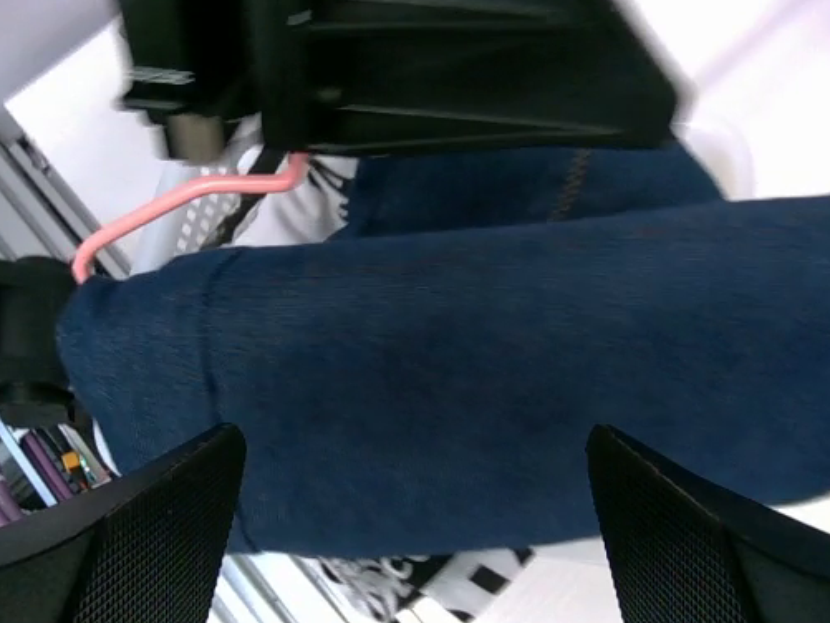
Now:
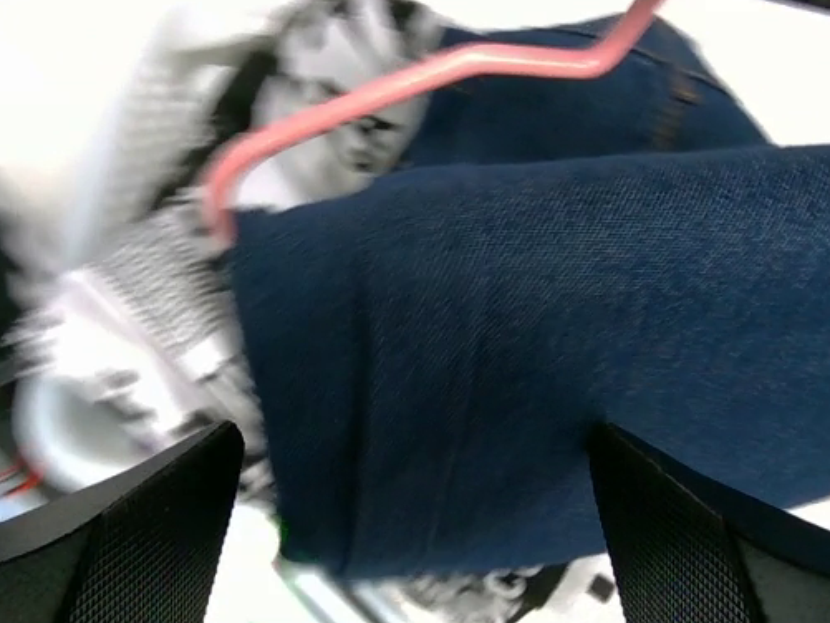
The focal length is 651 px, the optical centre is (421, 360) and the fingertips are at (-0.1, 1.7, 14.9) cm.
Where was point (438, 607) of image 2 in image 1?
[342, 581]
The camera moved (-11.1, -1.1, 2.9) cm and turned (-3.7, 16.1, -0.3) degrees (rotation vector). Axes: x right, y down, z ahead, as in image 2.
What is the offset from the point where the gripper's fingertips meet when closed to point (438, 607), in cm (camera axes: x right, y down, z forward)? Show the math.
In image 1: (342, 581)
Lens distortion: small
With the camera's turn undone = (342, 581) rotated by (3.7, -16.1, 0.3) degrees = (147, 549)
Shift in x = 147 - 438 = -291 px
Pixels from centre = 147 - 421 = -274 px
Depth = (focal length × move right - pixels from centre × move ahead) / shift = (651 × (-11.1) - (-274) × 2.9) / (-291) = (-7226.1 - (-794.6)) / (-291) = -6431.5 / (-291) = 22.1 cm
Right of the camera = (x - centre x) × depth / focal length = (438 - 421) × 22.1 / 651 = 0.6 cm
Down from the camera = (y - centre y) × depth / focal length = (607 - 360) × 22.1 / 651 = 8.4 cm
Offset = (right, down, depth) - fingertips = (0.6, 8.4, 22.1) - (-0.1, 1.7, 14.9) = (0.7, 6.7, 7.2) cm
Is that point where the fingertips would close? no
